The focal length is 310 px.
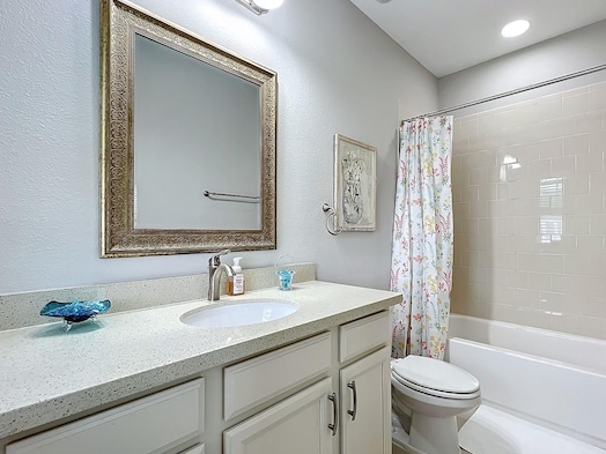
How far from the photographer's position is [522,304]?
7.64 feet

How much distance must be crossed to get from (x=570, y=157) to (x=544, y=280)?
2.99 ft

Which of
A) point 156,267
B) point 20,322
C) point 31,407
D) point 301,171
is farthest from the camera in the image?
point 301,171

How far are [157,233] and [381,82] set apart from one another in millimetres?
1830

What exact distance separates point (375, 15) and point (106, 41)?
1.72 meters

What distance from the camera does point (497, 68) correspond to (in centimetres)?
248

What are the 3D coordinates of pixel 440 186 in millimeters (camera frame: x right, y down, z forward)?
(957, -280, 2108)

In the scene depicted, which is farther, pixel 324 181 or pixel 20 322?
pixel 324 181

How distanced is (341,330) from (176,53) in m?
1.20

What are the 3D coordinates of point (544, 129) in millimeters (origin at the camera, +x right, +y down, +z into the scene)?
(1831, -735, 2259)

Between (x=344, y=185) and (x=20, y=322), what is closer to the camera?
(x=20, y=322)

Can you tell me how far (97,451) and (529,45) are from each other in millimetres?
3272

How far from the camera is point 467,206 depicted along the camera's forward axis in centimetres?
263

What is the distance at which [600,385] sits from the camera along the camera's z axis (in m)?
1.56

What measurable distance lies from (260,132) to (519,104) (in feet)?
7.17

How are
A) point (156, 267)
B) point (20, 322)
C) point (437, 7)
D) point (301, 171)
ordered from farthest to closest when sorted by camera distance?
1. point (437, 7)
2. point (301, 171)
3. point (156, 267)
4. point (20, 322)

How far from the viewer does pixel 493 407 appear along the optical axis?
1.97m

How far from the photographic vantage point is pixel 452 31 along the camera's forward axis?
218cm

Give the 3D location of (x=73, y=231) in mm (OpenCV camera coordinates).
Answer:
(-702, 15, 997)

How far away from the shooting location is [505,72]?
7.99ft

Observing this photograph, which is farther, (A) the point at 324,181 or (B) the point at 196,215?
(A) the point at 324,181

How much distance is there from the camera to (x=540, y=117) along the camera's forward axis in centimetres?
228

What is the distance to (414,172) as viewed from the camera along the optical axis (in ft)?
7.19
